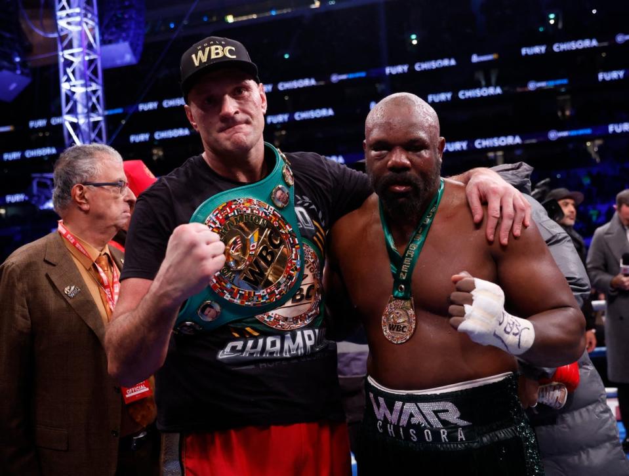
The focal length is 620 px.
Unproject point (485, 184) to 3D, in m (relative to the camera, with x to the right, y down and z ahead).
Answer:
(0.43, -0.13, 1.55)

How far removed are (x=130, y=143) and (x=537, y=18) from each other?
7877 mm

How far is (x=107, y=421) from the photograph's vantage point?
80.2 inches

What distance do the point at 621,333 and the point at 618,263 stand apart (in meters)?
0.44

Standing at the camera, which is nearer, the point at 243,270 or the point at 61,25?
the point at 243,270

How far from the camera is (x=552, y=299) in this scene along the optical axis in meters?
1.41

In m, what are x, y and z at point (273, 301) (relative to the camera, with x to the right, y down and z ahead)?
(-0.10, 0.15, 1.47)

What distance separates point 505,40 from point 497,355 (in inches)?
408

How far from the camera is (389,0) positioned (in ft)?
36.7

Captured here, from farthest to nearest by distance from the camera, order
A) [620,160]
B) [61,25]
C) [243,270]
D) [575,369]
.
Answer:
[620,160] → [61,25] → [575,369] → [243,270]

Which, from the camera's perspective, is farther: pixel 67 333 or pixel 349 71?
pixel 349 71

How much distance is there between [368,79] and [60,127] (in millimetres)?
6206

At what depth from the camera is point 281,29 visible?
11.6m

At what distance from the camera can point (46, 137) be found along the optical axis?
40.8 ft

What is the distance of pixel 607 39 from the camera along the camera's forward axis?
10352mm

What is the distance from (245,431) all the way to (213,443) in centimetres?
8

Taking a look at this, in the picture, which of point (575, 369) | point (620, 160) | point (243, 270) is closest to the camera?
point (243, 270)

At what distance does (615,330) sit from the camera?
3.76 meters

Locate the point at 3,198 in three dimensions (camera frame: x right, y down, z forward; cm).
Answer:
(-621, -79, 1238)

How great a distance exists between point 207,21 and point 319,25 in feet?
6.80

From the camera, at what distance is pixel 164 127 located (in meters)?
12.1

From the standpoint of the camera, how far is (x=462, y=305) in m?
1.26

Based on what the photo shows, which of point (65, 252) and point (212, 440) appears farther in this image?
point (65, 252)
